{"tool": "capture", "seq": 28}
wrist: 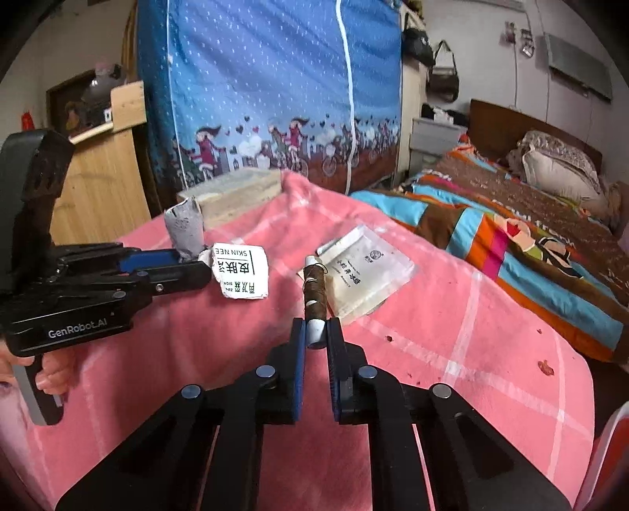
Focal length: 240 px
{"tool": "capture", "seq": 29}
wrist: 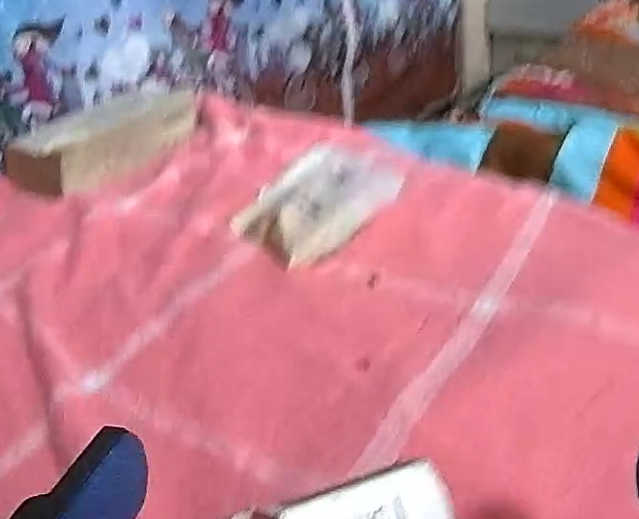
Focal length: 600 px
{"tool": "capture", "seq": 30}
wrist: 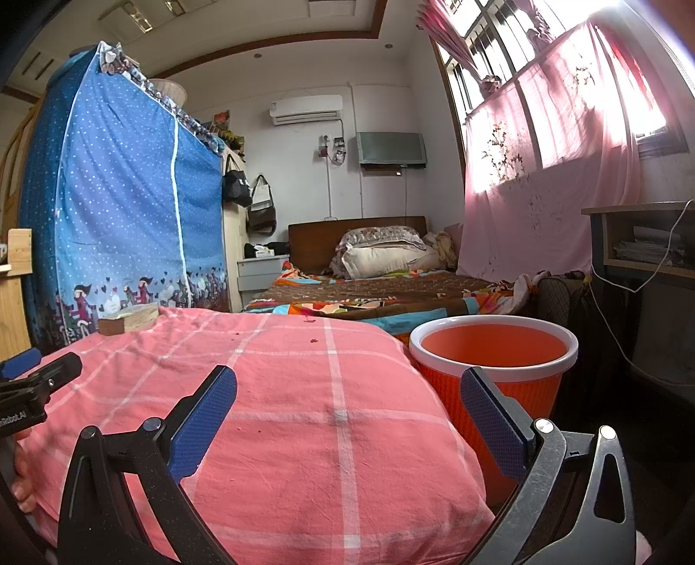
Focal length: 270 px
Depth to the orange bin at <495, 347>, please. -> about 45.5 centimetres
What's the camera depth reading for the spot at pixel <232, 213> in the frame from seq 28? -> about 27.7 centimetres
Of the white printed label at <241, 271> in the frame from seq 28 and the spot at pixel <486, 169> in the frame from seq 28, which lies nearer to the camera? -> the white printed label at <241, 271> in the frame from seq 28
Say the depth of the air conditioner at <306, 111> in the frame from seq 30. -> about 241.9 centimetres
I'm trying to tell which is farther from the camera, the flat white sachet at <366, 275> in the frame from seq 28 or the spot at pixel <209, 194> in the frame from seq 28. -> the spot at pixel <209, 194> in the frame from seq 28
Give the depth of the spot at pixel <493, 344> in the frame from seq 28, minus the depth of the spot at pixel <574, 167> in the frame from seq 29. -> -38.7 centimetres
